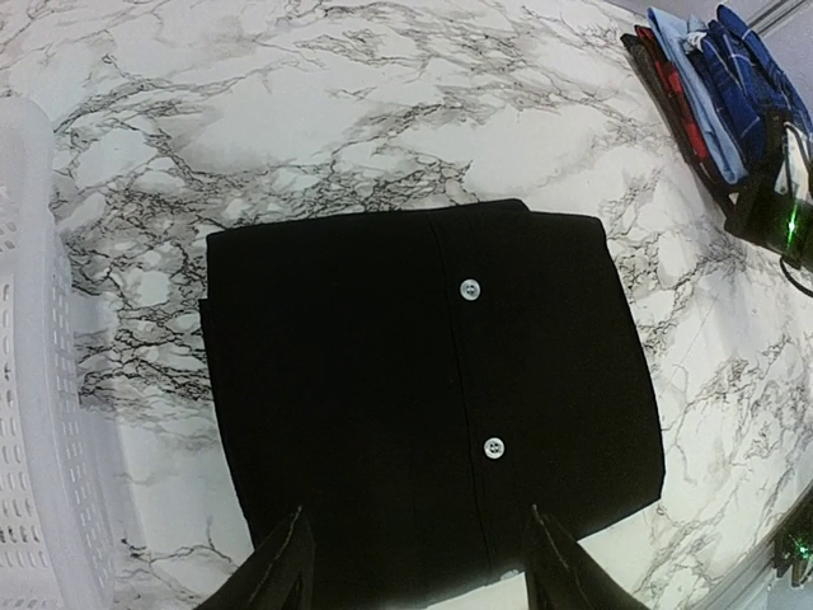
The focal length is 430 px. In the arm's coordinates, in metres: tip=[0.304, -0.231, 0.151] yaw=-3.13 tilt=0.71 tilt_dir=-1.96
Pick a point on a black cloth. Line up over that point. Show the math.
Black cloth: pixel (365, 381)
Spot straight below the gripper: (346, 472)
Error right in the image ≈ 0.010 m
Error up in the image ≈ 0.044 m
Image right, in the arm's axes = (cos(yaw), sin(yaw)) = (cos(-3.13), sin(-3.13)) = (-1.000, -0.012)
Image up, in the arm's axes = (-sin(yaw), cos(yaw)) = (0.012, -1.000)
Move = error right × image right + error up × image up = 0.010 × (-1.000, -0.012) + 0.044 × (0.012, -1.000) = (-0.009, -0.044) m
New position = tip + move = (0.304, -0.231) + (-0.009, -0.044) = (0.295, -0.275) m
Distance to move = √((-0.009)² + (-0.044)²) = 0.045 m
Lined up to begin with (within 0.02 m)? 0.045 ≥ 0.02, so no
